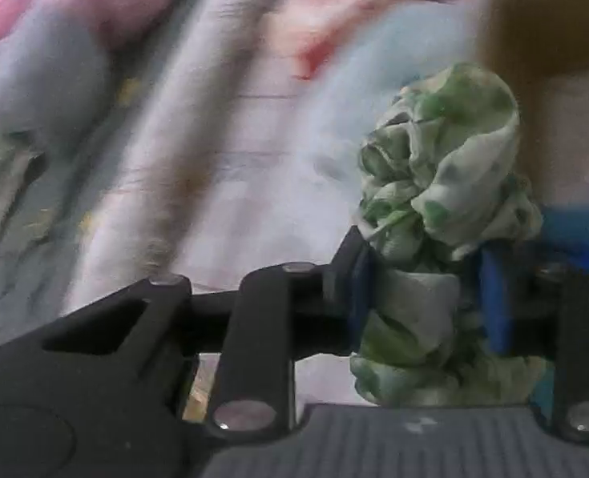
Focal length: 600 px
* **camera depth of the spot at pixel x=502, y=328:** 3.6 inches.
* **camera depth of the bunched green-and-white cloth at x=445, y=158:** 4.6 inches.
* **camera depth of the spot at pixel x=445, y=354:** 4.8 inches.
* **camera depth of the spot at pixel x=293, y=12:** 23.7 inches.
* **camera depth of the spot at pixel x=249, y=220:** 22.3 inches.
